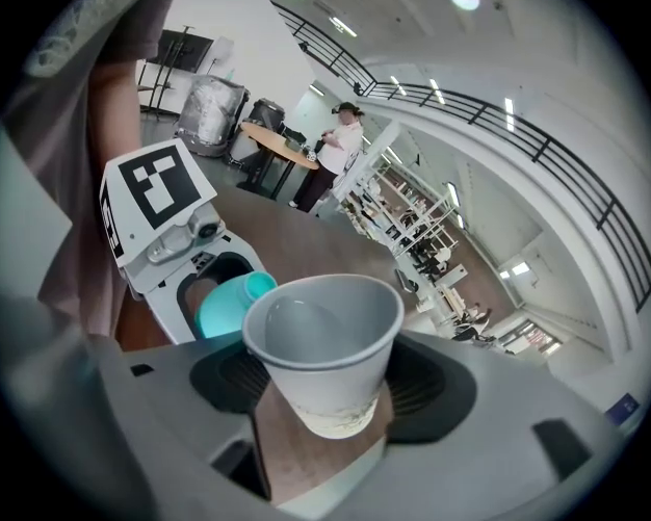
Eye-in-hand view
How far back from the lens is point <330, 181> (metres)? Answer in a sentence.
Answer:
The camera depth at point <330, 181> is 1.88 m.
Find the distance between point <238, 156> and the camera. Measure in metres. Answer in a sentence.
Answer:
The distance between the lens and point <238, 156> is 1.95 m.
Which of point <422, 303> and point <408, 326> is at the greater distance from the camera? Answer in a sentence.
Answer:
When point <422, 303> and point <408, 326> are compared by camera distance, the farther is point <422, 303>.
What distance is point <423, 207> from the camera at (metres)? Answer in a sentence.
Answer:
The estimated depth of point <423, 207> from the camera is 2.28 m.
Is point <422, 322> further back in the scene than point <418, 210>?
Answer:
nope
